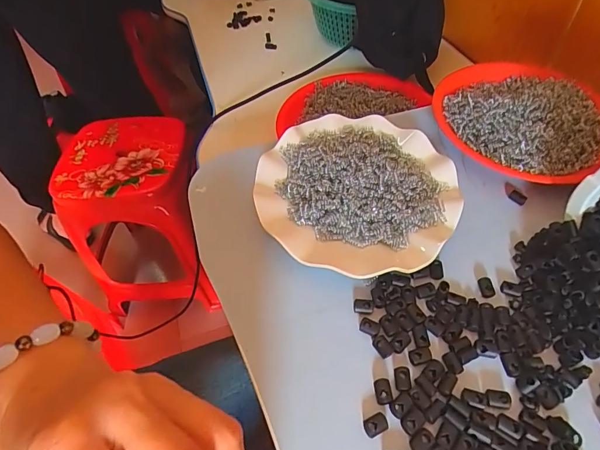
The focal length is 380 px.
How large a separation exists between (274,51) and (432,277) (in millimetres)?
518

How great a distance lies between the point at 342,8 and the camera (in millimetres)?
539

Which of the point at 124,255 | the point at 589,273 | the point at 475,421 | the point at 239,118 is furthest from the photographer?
the point at 124,255

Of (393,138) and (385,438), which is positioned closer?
(385,438)

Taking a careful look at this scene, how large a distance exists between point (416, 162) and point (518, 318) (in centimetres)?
16.2

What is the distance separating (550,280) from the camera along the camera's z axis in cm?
29.5

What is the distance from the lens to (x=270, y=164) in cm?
36.6

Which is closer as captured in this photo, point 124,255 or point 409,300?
point 409,300

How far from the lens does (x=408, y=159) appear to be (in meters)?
0.36

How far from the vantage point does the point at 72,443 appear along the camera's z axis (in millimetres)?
151

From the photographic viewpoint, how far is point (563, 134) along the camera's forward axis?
0.36 metres

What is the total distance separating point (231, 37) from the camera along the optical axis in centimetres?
69.2

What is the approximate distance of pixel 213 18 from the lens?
680 millimetres

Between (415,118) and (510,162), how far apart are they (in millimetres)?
121

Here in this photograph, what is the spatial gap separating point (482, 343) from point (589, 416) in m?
0.07

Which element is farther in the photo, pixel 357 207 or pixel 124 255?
pixel 124 255

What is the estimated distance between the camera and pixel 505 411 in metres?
0.25

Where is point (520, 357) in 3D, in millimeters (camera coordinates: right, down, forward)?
(157, 94, 269)

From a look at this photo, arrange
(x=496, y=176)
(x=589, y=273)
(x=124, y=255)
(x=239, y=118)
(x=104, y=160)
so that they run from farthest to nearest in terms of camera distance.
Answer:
(x=124, y=255), (x=104, y=160), (x=239, y=118), (x=496, y=176), (x=589, y=273)

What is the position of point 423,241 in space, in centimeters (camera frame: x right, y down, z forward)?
(10.3, 1.3, 31.3)

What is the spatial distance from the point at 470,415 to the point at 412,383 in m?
0.04

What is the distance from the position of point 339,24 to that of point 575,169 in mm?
400

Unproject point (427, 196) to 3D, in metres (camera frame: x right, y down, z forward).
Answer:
(0.115, -0.026, 0.334)
